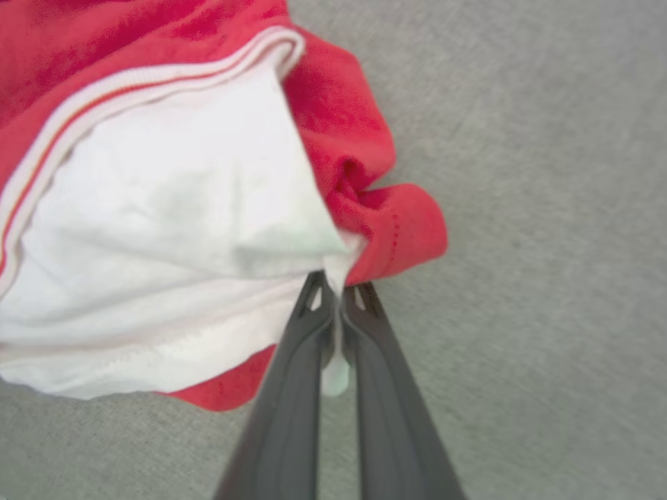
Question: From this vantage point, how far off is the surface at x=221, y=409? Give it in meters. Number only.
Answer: 0.126

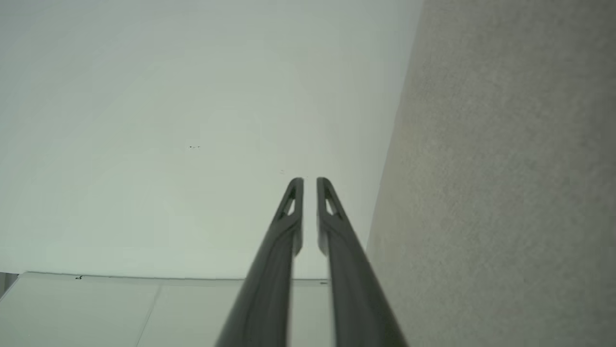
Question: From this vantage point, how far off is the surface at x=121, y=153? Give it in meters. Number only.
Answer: 0.607

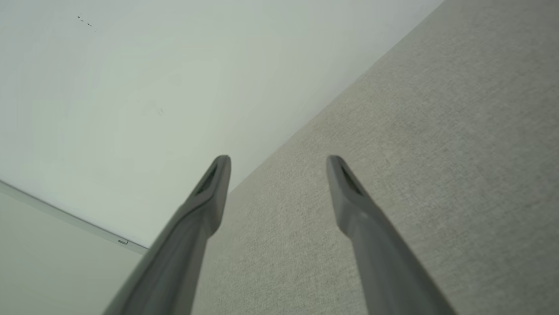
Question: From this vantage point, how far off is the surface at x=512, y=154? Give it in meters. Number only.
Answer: 0.165

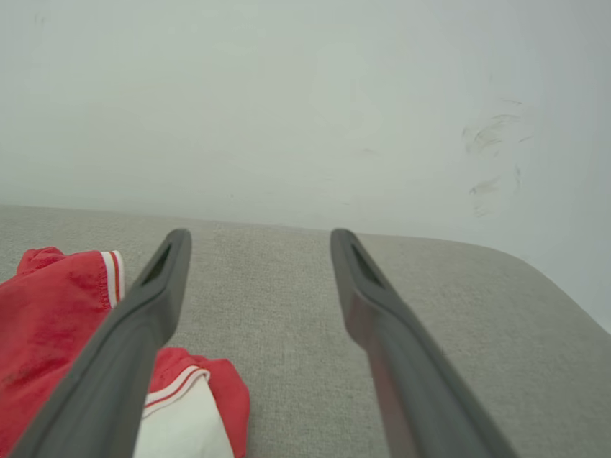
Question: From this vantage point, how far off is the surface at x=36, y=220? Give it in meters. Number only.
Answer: 0.401

